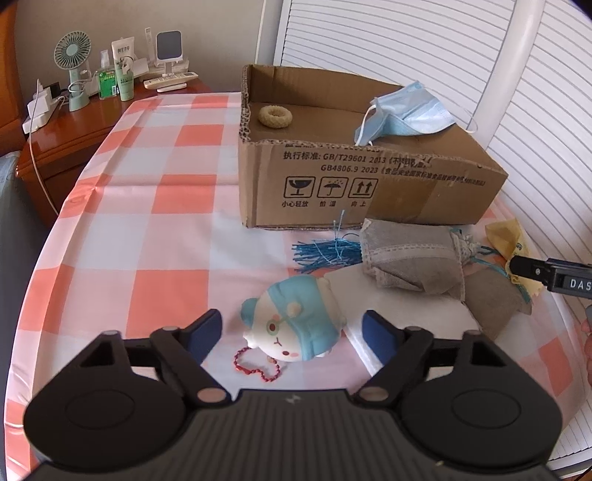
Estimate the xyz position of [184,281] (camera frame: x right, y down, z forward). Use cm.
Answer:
(-7.3, 2.2, 17.9)

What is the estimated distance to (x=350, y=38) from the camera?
0.56 metres

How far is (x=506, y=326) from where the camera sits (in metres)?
0.18

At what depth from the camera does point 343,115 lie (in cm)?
37.0

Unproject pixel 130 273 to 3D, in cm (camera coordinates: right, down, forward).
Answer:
(-11.6, 1.8, 17.4)

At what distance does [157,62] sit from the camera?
0.49m

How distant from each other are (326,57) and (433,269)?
0.74 metres

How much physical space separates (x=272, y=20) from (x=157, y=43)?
477 mm

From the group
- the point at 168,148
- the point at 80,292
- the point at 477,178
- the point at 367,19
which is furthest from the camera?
the point at 367,19

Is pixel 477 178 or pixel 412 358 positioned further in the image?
pixel 477 178

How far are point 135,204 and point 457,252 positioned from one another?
11.02 inches

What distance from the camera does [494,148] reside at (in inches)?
14.43

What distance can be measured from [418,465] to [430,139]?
38.2 centimetres

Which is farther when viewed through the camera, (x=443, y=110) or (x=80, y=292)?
(x=443, y=110)

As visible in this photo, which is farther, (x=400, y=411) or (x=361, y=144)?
(x=361, y=144)

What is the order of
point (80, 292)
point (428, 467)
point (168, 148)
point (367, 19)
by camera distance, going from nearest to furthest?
point (428, 467), point (80, 292), point (168, 148), point (367, 19)

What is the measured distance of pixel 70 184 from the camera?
427 millimetres

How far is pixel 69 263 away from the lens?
0.16 meters

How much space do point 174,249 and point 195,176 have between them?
0.09 m

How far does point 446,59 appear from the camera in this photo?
0.39 meters

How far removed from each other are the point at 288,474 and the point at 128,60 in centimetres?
70.1

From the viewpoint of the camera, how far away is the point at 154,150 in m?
0.27

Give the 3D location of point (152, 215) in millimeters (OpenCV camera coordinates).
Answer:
(-117, -29, 211)
